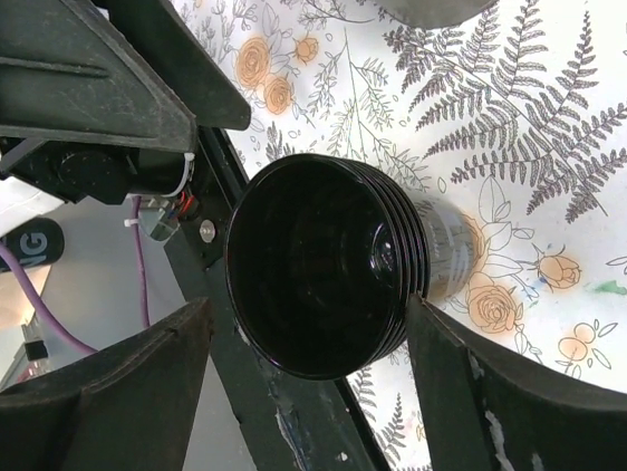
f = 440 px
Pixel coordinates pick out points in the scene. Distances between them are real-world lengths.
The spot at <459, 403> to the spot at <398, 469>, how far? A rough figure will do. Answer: Straight line: 22 centimetres.
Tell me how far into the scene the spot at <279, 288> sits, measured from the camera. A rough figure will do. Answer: Its depth is about 21 centimetres.
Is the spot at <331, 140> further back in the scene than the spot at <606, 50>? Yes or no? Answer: Yes
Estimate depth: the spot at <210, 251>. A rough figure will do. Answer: 39 centimetres from the camera.
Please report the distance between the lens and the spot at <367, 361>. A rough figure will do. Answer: It's about 16 centimetres away.
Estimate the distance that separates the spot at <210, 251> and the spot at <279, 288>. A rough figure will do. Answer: Looks like 20 centimetres.
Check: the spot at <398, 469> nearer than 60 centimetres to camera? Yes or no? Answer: Yes
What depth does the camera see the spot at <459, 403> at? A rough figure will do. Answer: Depth: 9 centimetres.
